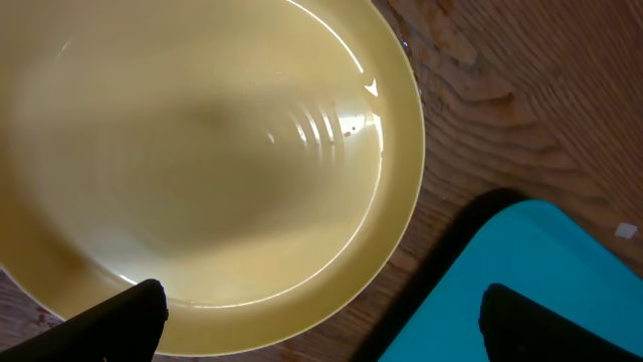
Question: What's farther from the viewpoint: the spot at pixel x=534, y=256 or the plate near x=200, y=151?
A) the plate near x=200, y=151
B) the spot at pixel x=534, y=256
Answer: B

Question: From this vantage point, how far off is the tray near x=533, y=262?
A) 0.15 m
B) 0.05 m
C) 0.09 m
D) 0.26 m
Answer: D

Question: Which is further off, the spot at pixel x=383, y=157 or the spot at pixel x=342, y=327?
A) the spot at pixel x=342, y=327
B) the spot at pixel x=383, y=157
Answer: A

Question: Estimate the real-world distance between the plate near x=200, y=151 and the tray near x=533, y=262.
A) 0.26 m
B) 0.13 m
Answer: A

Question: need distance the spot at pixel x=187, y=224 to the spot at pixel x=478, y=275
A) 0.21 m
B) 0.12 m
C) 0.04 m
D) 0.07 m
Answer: A

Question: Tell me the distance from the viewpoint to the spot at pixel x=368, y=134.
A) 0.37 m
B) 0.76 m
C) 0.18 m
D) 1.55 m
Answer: C

